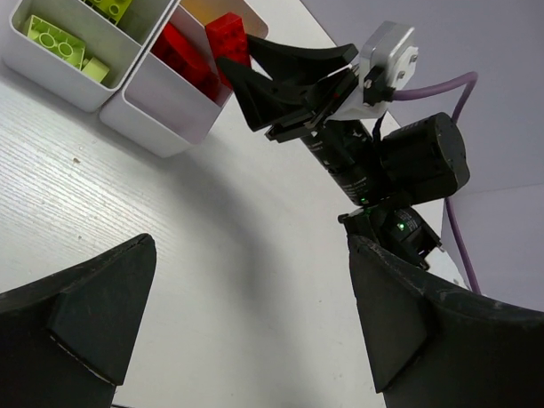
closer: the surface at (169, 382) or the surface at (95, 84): the surface at (95, 84)
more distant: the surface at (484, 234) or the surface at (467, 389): the surface at (484, 234)
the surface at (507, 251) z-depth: 88.2 cm
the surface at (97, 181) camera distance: 37.0 cm
